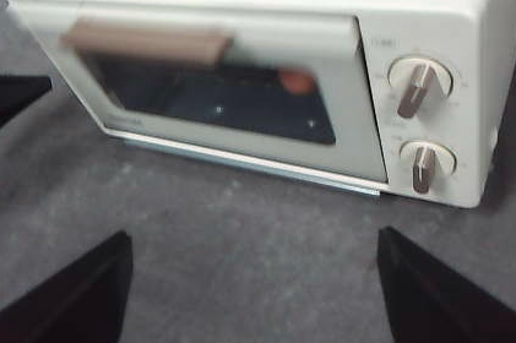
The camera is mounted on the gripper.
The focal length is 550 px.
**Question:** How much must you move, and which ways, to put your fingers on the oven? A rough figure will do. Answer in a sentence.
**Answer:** To land the fingertips on the oven, translate the gripper 2 cm to the right, 1 cm up and 22 cm forward.

